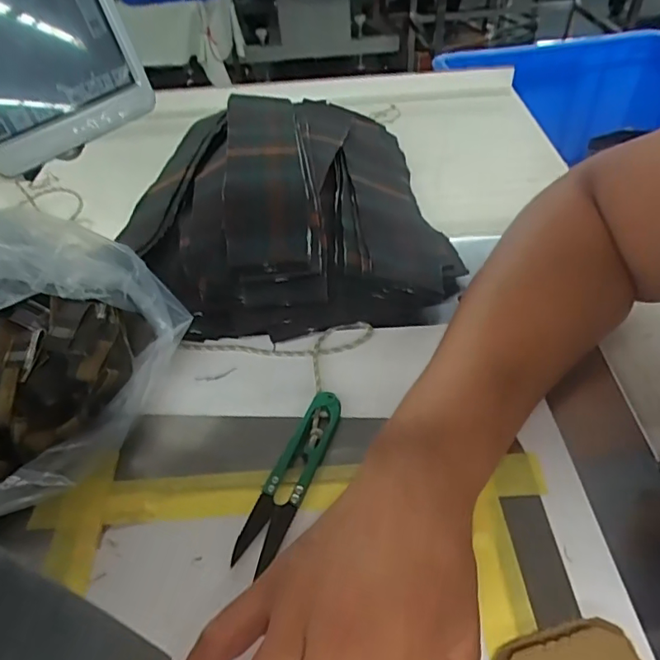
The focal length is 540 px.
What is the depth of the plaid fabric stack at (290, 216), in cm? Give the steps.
Edge pixels: (115, 238), (448, 238)
Physical size ~ 27.2 cm
Apparent size = 448 - 115 = 333 px
Distance = focal length * physical size / apparent size = 540 * 27.2 / 333 = 44.1 cm
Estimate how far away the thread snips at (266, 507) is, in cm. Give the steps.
Edge pixels: (321, 390), (233, 566)
Physical size ~ 10.6 cm
Apparent size = sqrt((321 - 233)**2 + (566 - 390)**2) = 197 px
Distance = focal length * physical size / apparent size = 540 * 10.6 / 197 = 29.1 cm
